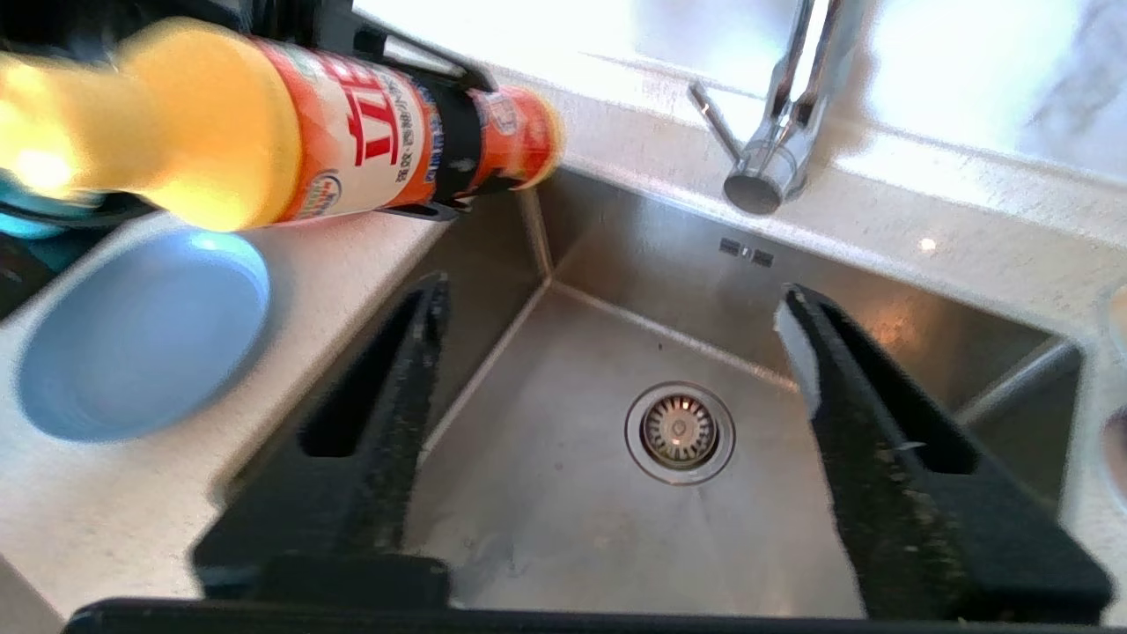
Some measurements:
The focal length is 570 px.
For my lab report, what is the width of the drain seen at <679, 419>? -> It's about 11.8cm across.
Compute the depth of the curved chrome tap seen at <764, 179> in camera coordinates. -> Roughly 41.7cm.
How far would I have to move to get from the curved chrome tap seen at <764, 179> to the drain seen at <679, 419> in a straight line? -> About 30.6cm.
